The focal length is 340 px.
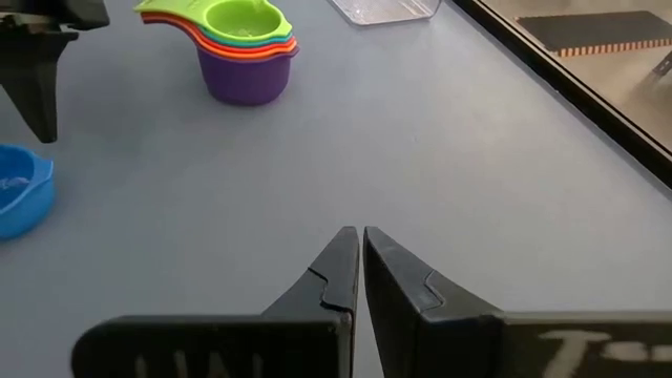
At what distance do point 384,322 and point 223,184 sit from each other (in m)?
0.21

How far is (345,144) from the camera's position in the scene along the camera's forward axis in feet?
1.02

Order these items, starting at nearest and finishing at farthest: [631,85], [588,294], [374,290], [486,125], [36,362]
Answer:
[374,290]
[36,362]
[588,294]
[486,125]
[631,85]

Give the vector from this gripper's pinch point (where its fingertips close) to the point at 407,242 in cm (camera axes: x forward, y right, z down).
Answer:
(15.0, 4.6, 1.9)

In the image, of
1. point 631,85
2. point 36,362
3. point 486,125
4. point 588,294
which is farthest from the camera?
point 631,85

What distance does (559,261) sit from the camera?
0.27 meters

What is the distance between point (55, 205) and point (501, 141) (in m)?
0.39

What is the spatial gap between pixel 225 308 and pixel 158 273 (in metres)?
0.05

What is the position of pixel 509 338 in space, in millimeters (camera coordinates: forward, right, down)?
(34, 18, 15)

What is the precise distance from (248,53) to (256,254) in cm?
16.1

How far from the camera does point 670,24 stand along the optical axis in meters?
3.01

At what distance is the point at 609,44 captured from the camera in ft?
8.74

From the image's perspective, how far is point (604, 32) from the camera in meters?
2.80

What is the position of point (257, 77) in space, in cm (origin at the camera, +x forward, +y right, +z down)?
(29.5, -6.5, -9.9)

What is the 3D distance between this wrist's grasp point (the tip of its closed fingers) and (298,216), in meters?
0.16

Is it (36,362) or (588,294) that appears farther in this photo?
(588,294)

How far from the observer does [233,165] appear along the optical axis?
27.9 centimetres

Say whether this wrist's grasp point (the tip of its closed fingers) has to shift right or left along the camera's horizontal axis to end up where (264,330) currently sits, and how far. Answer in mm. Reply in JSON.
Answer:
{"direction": "left", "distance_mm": 18}

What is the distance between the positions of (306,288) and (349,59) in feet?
1.20

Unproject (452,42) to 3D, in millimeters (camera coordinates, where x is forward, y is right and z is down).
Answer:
(441, 154, -194)

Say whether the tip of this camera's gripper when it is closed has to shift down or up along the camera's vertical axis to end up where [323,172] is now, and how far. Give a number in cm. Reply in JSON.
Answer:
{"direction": "up", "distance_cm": 3.5}

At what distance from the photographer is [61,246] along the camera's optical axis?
8.77 inches

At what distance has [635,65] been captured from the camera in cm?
248.1

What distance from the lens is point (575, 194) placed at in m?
0.31

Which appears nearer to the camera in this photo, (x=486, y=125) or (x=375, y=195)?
(x=375, y=195)

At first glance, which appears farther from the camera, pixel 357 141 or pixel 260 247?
pixel 357 141

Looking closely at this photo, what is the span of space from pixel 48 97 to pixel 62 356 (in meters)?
0.18
